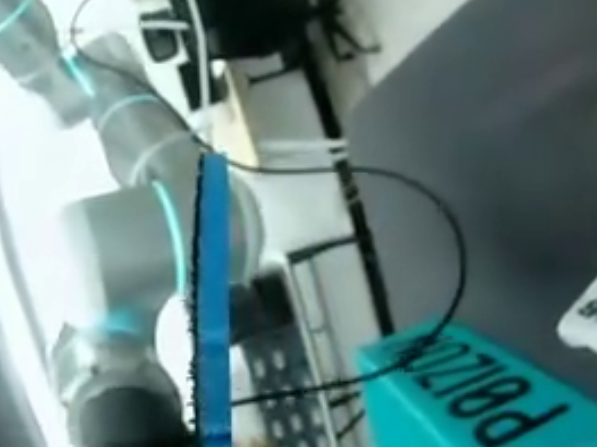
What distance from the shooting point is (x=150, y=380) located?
0.30 m

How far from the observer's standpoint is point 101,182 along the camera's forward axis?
9.782 feet

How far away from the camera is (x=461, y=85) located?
0.51 meters

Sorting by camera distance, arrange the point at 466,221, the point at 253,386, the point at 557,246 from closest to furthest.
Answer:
the point at 557,246, the point at 466,221, the point at 253,386

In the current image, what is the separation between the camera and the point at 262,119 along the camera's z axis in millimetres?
3021

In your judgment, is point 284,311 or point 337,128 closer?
point 284,311

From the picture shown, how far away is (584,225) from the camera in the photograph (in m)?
0.38

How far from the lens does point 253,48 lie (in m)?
2.24

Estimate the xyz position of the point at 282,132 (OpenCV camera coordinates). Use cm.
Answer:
(-9.3, -59.2, 308.6)

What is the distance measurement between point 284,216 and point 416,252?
2.40m

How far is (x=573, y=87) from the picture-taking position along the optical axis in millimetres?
342

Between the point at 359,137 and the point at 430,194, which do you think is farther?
the point at 359,137

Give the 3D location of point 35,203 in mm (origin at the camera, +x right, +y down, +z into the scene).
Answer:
(-1763, -186, 2905)

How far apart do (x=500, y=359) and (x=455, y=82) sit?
0.33 m

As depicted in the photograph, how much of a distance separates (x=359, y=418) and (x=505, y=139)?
3.15 m

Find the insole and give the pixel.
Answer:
(207, 350)

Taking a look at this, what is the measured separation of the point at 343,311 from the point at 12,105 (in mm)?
2759

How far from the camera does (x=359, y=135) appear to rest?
2.928 feet
